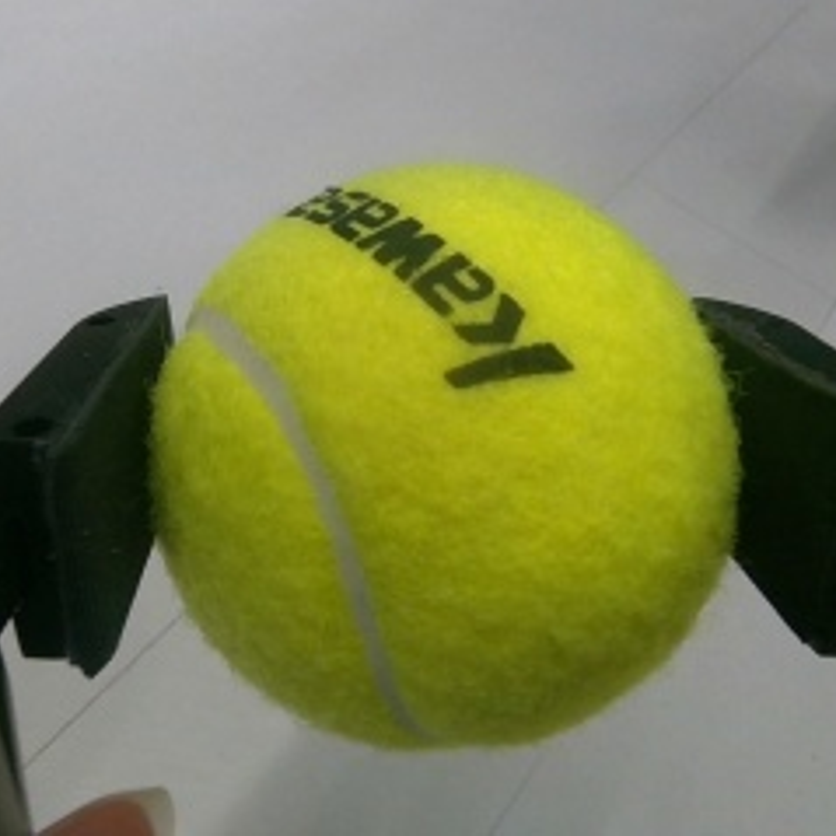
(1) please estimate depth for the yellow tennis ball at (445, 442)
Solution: 7.4 centimetres
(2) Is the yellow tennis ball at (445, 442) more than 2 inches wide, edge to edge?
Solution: yes
